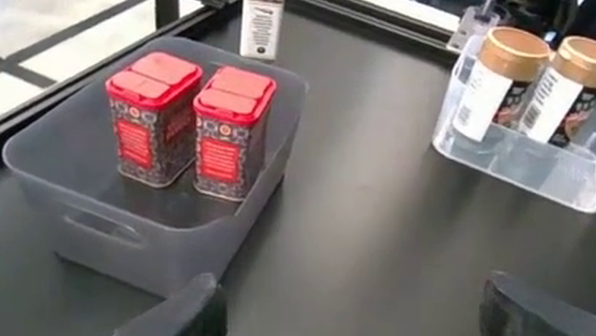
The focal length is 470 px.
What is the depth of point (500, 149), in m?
0.472
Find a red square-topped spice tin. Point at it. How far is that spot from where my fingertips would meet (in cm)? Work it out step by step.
Where the fingertips would meet: at (352, 299), depth ≈ 11.0 cm
Red square-topped spice tin: at (152, 89), depth ≈ 33.9 cm
Forward = object depth - fingertip depth = 33.9 - 11.0 = 22.9 cm
Right of the fingertips ≈ -12.2 cm
Down from the fingertips ≈ -11.0 cm
Total distance = √(forward² + right² + down²) = √(22.9² + (-12.2)² + (-11.0)²) = 28.2 cm
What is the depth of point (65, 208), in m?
0.273
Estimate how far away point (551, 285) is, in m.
0.394
